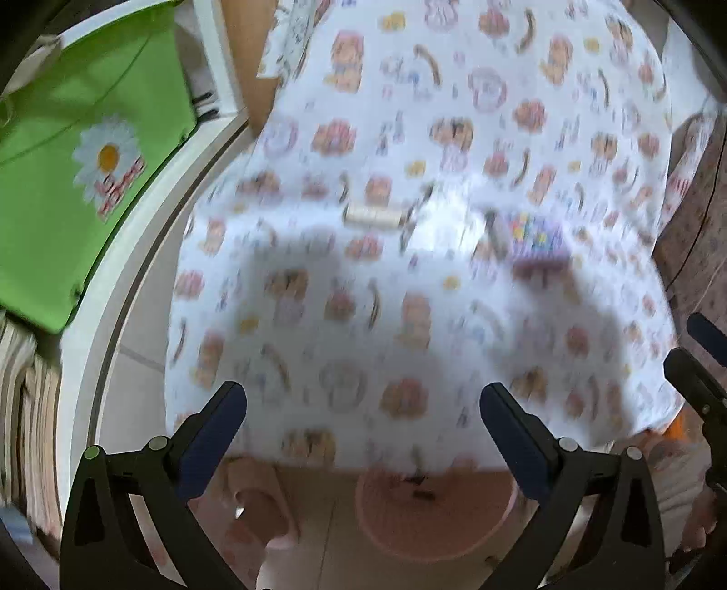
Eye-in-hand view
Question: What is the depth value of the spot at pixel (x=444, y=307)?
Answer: 21.7 centimeters

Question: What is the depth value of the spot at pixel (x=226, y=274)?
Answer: 23.5 centimeters

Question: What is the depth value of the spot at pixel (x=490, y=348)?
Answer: 20.0 centimeters

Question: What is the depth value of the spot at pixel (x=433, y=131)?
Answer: 19.3 centimeters

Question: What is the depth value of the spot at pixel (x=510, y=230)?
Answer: 21.9 centimeters

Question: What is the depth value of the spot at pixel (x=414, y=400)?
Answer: 18.3 centimeters

